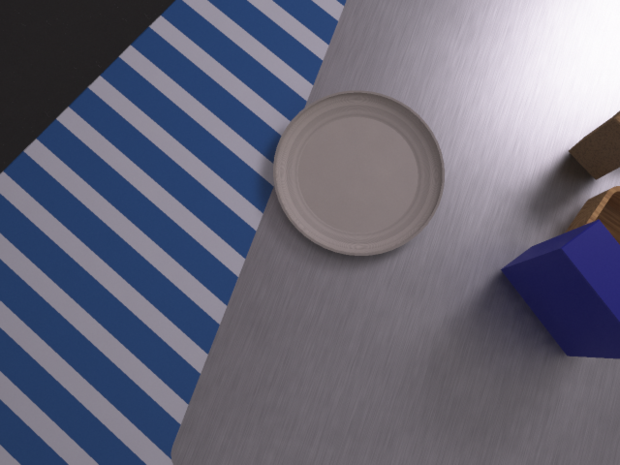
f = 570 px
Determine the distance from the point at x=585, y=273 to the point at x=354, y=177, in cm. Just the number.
20.2

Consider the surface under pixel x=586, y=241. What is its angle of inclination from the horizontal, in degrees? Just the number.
0

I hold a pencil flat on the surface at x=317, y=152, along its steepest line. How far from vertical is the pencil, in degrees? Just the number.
90

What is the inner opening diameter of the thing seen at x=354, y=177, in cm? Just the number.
14.3

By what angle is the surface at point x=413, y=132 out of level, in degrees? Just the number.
21

